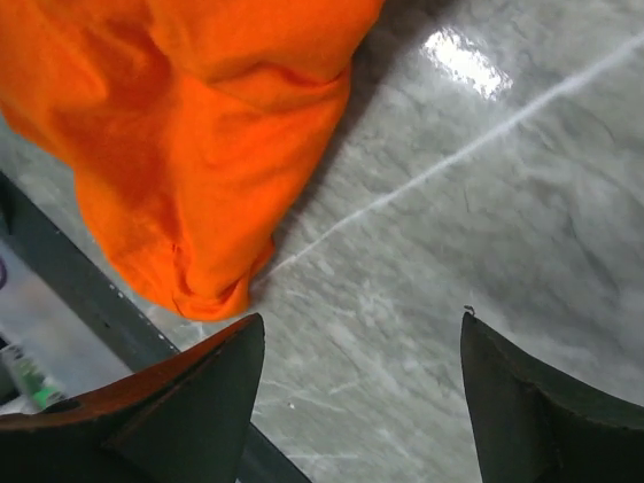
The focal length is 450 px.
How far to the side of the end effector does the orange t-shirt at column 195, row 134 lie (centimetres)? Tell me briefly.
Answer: Roughly 7.5cm to the left.
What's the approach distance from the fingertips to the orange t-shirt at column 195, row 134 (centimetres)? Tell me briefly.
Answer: 9.1cm.
